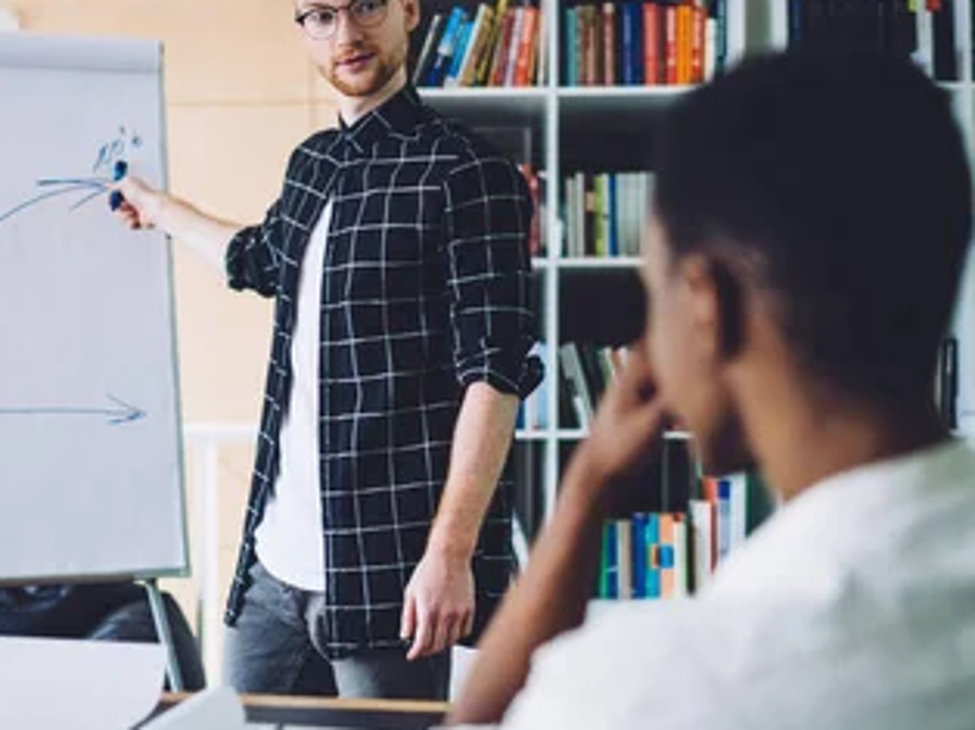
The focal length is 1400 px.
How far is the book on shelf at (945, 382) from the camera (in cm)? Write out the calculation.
Edges: (950, 334), (950, 429)
Real size ≈ 23.6 cm
Size in pixels = 429 - 334 = 95 px
Depth = focal length * real size / size in pixels = 1400 * 23.6 / 95 = 347.8 cm
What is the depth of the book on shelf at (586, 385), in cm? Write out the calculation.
Edges: (585, 345), (585, 429)
Real size ≈ 21.6 cm
Size in pixels = 429 - 345 = 84 px
Depth = focal length * real size / size in pixels = 1400 * 21.6 / 84 = 360.0 cm
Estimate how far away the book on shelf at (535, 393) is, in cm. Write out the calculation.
Edges: (543, 341), (529, 431)
Real size ≈ 23.1 cm
Size in pixels = sqrt((543 - 529)^2 + (431 - 341)^2) = 91 px
Depth = focal length * real size / size in pixels = 1400 * 23.1 / 91 = 355.4 cm
